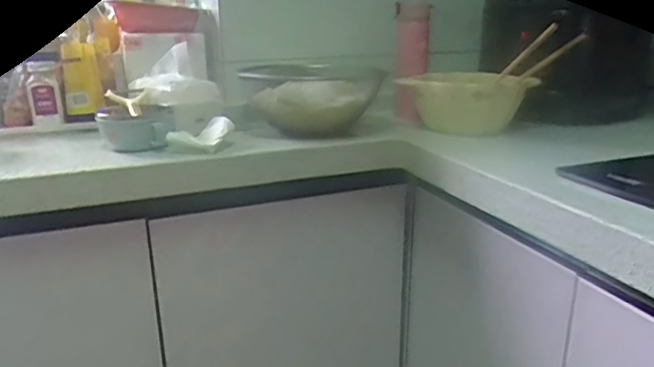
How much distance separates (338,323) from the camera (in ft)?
3.388

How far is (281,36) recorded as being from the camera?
3.780 feet

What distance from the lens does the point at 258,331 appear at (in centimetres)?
104.2

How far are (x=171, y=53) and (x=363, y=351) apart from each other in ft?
2.171

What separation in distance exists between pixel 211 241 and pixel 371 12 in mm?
499

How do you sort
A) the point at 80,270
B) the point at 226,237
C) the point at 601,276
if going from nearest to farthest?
the point at 601,276, the point at 80,270, the point at 226,237

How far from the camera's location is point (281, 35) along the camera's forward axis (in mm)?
1149

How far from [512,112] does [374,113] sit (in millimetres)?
235

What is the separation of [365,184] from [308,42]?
414mm

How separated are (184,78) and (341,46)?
0.342m

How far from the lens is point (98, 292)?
87.3cm

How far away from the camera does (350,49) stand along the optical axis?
102.1cm

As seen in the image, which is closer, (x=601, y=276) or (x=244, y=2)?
(x=601, y=276)

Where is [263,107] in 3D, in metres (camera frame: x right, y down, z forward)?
(-0.098, -0.117, 0.815)

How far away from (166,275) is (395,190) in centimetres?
45.1

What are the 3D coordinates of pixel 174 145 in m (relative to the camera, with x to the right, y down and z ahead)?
(-0.211, -0.053, 0.736)

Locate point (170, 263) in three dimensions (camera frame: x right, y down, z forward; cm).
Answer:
(-28.1, 14.3, 94.9)

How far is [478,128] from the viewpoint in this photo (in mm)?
877

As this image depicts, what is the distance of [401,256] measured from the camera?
37.00 inches

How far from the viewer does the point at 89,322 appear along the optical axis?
2.953ft

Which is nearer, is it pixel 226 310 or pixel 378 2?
pixel 378 2

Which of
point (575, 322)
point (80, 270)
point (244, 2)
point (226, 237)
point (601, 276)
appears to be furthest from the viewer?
point (244, 2)

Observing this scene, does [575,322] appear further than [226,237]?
No
